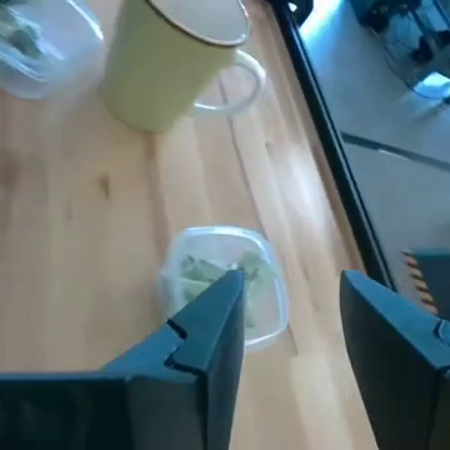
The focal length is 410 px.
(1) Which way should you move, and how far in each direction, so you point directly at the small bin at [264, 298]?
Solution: left 1.0 cm; down 9.2 cm
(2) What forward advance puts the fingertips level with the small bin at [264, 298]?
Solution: 15.1 cm
